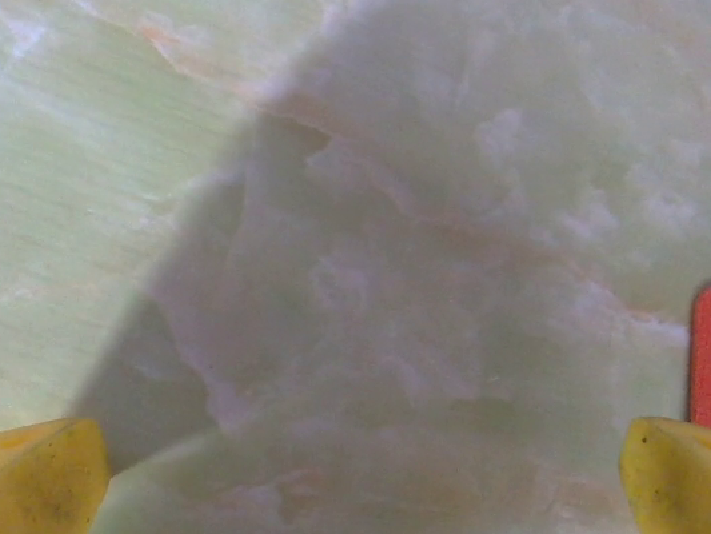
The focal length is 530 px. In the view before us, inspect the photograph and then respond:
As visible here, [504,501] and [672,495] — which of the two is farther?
[504,501]

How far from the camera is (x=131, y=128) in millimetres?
103

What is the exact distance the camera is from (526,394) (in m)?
0.118

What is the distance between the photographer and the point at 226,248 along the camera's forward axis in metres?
0.105

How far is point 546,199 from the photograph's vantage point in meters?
0.125

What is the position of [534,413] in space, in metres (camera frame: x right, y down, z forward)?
(0.040, 0.033, 0.118)

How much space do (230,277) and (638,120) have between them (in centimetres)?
11.1

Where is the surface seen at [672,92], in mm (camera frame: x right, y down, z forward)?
(85, -47, 138)

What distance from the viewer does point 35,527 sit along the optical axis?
7.8cm

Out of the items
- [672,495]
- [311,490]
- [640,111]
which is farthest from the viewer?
[640,111]

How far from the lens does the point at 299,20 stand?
114 millimetres

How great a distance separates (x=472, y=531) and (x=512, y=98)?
3.89 inches

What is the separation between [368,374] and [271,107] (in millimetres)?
60

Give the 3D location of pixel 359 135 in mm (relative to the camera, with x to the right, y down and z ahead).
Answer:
(1, -29, 115)

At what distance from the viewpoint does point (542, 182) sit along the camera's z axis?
125mm

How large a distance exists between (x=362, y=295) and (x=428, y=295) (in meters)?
0.015

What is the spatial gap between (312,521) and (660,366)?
9.0cm

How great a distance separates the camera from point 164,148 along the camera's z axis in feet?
0.342

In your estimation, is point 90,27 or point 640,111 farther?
point 640,111

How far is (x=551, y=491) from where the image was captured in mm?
118

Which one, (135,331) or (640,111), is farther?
(640,111)

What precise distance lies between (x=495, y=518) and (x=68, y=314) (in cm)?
9.6

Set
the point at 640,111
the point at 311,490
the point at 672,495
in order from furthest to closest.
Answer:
the point at 640,111 > the point at 311,490 > the point at 672,495
